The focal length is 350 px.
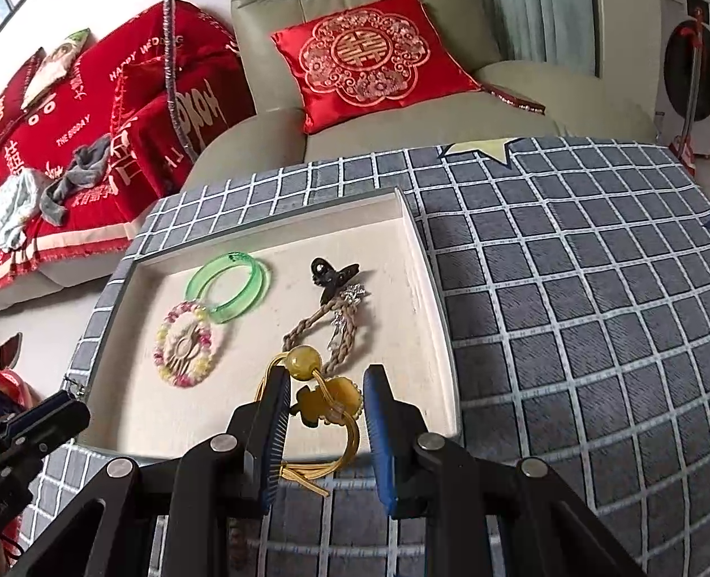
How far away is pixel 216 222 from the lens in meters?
0.39

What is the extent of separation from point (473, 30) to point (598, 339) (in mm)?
984

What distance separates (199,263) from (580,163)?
0.43 meters

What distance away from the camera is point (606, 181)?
0.939 ft

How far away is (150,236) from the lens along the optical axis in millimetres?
411

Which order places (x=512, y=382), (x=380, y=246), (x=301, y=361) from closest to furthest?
1. (x=301, y=361)
2. (x=512, y=382)
3. (x=380, y=246)

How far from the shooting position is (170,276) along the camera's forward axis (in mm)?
340

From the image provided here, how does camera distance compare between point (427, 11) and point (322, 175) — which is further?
point (427, 11)

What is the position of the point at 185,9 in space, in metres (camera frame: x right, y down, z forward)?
(-0.665, -1.162, 0.960)

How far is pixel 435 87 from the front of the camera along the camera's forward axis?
667 mm

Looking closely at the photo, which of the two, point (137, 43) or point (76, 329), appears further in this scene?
point (76, 329)

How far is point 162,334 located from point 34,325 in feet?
6.31

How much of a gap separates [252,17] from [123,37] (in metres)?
0.72

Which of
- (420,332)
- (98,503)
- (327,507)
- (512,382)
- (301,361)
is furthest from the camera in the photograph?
(420,332)

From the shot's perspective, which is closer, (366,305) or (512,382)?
(512,382)

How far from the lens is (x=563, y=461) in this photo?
15.9cm

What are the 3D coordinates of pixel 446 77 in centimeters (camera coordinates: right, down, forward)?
(21.6, -47.4, 66.5)

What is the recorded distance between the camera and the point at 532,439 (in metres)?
0.17

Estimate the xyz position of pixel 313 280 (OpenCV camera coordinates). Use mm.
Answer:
(-32, -6, 269)

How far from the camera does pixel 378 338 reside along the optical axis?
0.24 m

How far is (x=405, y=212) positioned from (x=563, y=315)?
15.1 centimetres

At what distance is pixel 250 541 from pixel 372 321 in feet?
0.57

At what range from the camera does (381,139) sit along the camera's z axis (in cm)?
60.8
